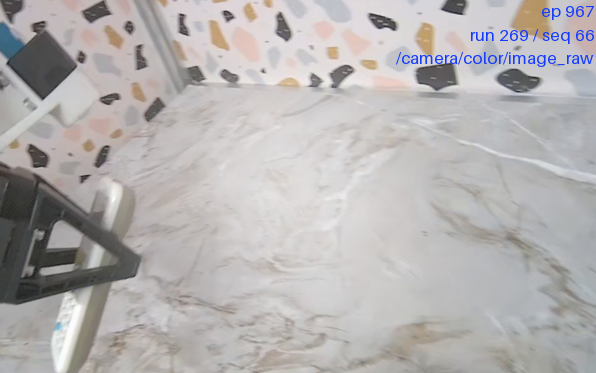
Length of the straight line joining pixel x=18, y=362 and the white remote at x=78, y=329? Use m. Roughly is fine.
About 0.26 m, straight-line.

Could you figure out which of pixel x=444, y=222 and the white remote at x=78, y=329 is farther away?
Pixel x=444, y=222 is deeper.

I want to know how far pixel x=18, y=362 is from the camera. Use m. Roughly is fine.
Maybe 0.42 m.

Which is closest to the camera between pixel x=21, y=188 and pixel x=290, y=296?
Pixel x=21, y=188 is nearer.

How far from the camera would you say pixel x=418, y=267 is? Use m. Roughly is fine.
About 0.38 m.

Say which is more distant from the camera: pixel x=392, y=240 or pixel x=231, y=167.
Pixel x=231, y=167 is more distant.

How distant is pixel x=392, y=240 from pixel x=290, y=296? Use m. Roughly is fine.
0.11 m

